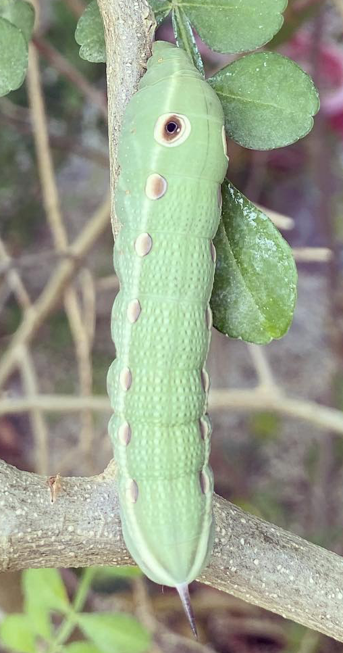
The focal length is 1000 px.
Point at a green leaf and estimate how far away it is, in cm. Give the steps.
Position in the image: (251, 273)
Edges: (231, 184), (260, 343)
Span in the image = √((260 − 231)² + (343 − 184)²) = 162 px
Real span ≈ 2.3 cm
Distance = focal length × real span ÷ span in the image = 1000 × 2.3 ÷ 162 = 14.2 cm
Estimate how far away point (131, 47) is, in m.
0.136
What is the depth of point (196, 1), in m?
0.140
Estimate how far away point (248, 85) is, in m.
0.139
